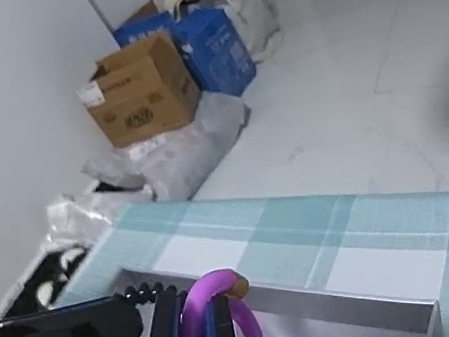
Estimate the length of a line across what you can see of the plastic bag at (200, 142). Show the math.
True size ≈ 39.2 cm
Edge pixels: (127, 186), (246, 116)
Size in pixels = sqrt((246 - 127)^2 + (186 - 116)^2) = 138 px
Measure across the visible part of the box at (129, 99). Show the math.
True size ≈ 29.0 cm
Edge pixels: (95, 119), (186, 68)
Size in pixels = sqrt((186 - 95)^2 + (119 - 68)^2) = 104 px
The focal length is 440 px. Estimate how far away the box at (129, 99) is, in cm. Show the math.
Depth = focal length * true size / size in pixels = 440 * 29.0 / 104 = 122.7 cm
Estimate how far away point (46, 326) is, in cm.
13.9
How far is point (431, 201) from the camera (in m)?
0.255
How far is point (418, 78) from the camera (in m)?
1.048
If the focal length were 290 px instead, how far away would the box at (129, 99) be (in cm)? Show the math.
Depth = focal length * true size / size in pixels = 290 * 29.0 / 104 = 80.9 cm
